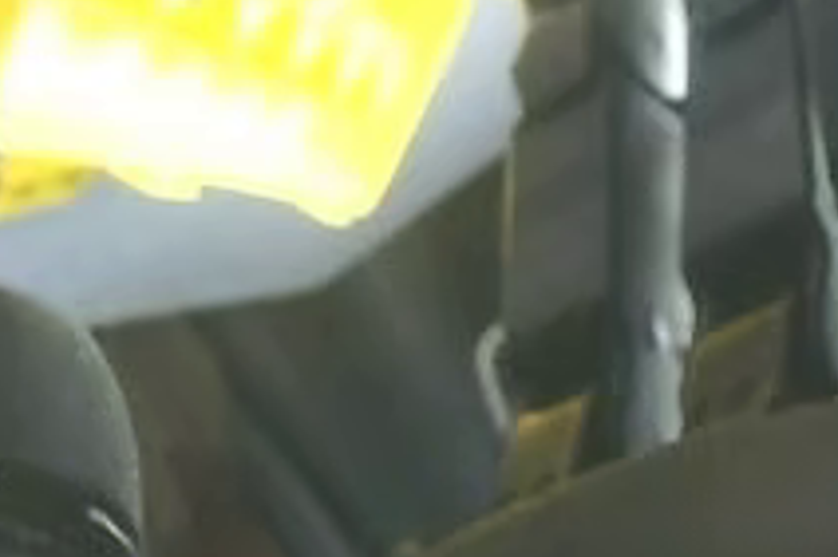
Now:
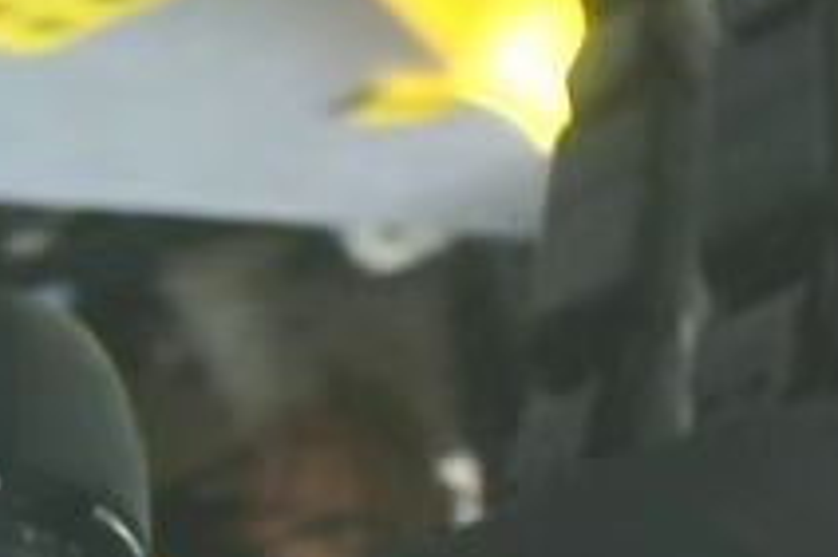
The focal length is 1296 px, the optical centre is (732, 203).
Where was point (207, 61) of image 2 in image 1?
out of view
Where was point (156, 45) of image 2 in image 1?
out of view
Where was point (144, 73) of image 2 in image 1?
out of view
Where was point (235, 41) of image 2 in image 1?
out of view
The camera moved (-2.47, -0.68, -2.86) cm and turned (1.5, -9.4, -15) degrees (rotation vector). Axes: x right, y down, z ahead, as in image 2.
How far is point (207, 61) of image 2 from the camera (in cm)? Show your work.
In image 1: out of view, so can't triangulate
Estimated depth ≈ 36.9 cm
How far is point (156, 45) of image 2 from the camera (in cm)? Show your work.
In image 1: out of view, so can't triangulate
Estimated depth ≈ 34.8 cm
